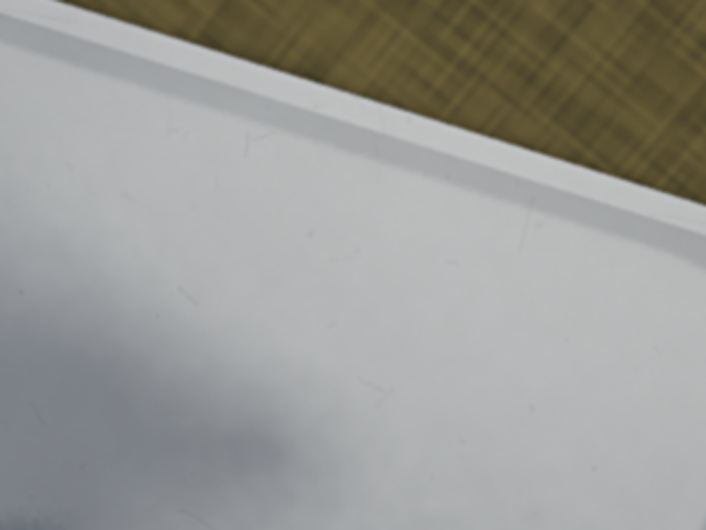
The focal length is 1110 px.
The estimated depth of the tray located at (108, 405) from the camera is two hundred sixty-four millimetres.
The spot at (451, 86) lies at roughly two hundred sixty-five millimetres from the camera.
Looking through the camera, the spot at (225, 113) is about two hundred fifty-five millimetres away.
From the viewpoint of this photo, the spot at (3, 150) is two hundred forty-nine millimetres away.
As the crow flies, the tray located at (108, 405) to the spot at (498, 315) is ninety-six millimetres.
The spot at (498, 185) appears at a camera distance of two hundred sixty-eight millimetres.
